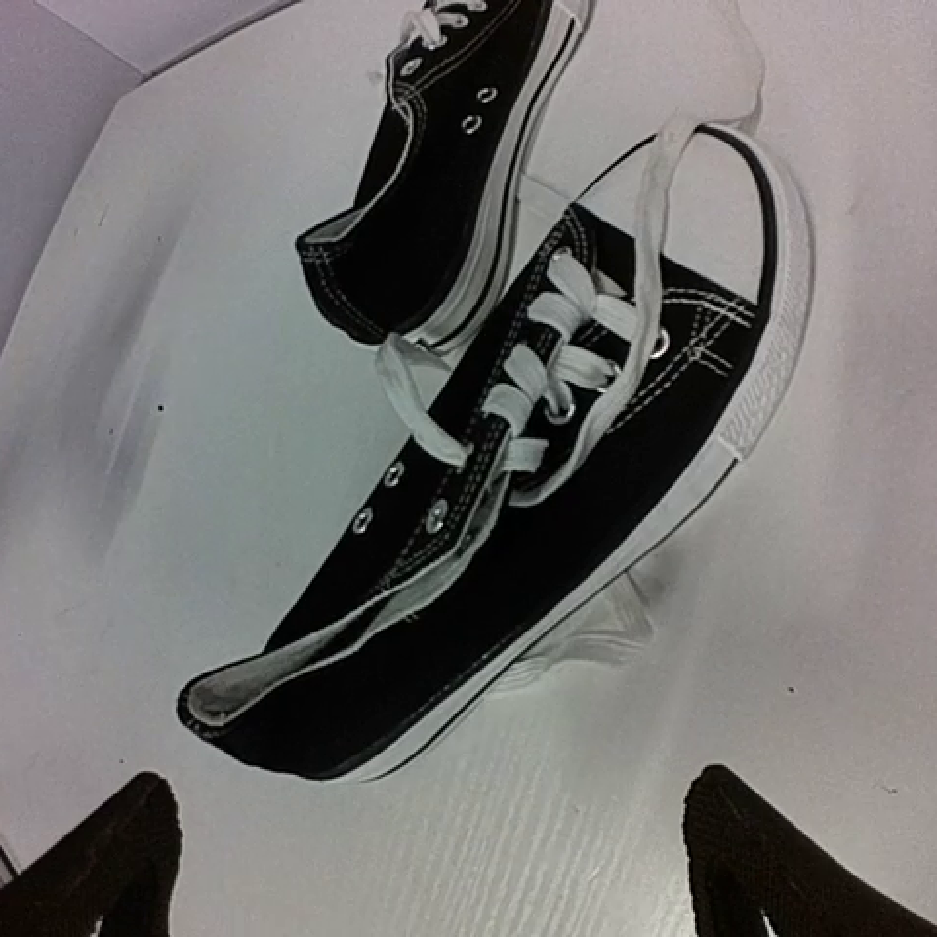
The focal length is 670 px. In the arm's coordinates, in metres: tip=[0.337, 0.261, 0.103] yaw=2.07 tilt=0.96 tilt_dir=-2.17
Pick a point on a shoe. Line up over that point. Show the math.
Shoe: pixel (627, 371)
Where the gripper would land: (641, 752)
Offset right in the image: about 0.016 m (as if seen from straight overhead; perspective puts the point's pixel left of the landing spot)
Offset up in the image: about 0.098 m
Image right, in the arm's axes = (cos(yaw), sin(yaw)) = (cos(2.07), sin(2.07)) = (-0.479, 0.878)
Image up, in the arm's axes = (-sin(yaw), cos(yaw)) = (-0.878, -0.479)
Move = offset right * image right + offset up * image up = 0.016 * (-0.479, 0.878) + 0.098 * (-0.878, -0.479) = (-0.094, -0.033) m
Goal = tip + move = (0.337, 0.261) + (-0.094, -0.033) = (0.243, 0.228) m
Length of the move = sqrt((-0.094)^2 + (-0.033)^2) = 0.100 m
Lined up already (within 0.02 m)? 0.100 >= 0.02, so no
